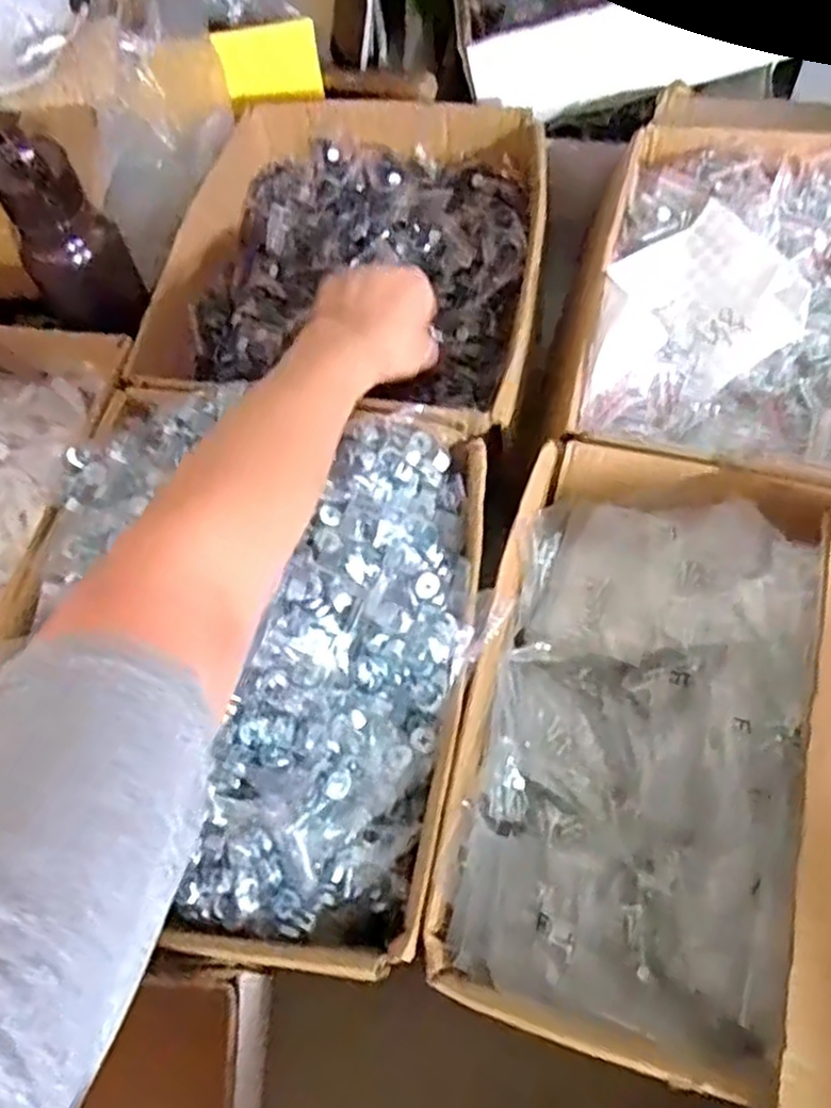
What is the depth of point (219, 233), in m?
0.580
